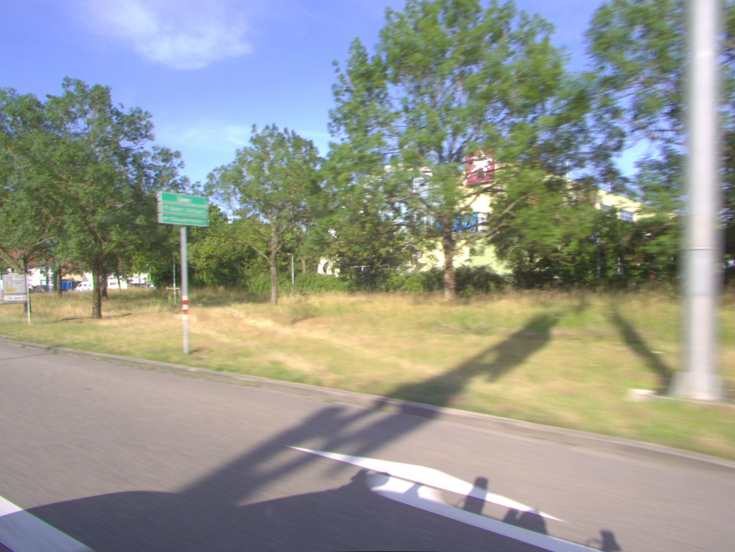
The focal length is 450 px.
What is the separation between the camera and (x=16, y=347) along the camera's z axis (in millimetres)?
11860

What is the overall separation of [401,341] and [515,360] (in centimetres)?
315

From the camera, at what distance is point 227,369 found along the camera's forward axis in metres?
7.89

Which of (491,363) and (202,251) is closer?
(491,363)

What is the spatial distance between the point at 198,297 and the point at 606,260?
25907 millimetres

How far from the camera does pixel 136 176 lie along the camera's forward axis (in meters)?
19.6

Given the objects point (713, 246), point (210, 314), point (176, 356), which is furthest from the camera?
point (210, 314)

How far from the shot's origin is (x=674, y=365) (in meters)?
7.34

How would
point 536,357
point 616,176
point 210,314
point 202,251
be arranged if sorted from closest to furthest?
point 536,357, point 616,176, point 210,314, point 202,251

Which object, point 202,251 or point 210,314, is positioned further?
point 202,251

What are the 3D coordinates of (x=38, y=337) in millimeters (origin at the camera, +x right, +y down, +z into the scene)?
(-9066, 1649, 12820)

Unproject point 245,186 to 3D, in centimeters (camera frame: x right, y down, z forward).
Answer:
(-536, -377, 2012)

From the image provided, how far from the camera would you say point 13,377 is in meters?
7.86

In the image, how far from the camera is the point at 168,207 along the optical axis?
968 centimetres

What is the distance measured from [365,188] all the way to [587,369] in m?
8.25

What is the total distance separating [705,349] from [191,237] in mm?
22526

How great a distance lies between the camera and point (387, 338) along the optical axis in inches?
440

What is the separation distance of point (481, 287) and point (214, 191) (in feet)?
53.3

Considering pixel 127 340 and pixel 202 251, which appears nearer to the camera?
pixel 127 340

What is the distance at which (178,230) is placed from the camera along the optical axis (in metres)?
19.1

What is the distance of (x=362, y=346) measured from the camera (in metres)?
10.4

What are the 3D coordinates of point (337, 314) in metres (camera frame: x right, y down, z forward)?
(-0.98, 1.24, 15.06)

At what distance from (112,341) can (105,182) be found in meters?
7.83
